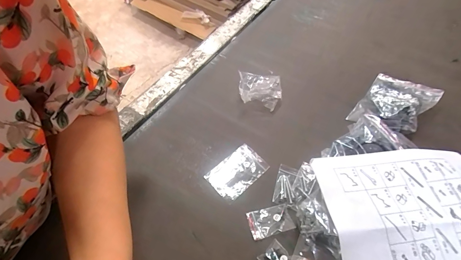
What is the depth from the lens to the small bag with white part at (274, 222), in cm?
37.5
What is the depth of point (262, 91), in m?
0.51
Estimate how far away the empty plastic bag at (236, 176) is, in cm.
41.8
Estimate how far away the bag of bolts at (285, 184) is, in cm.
41.2
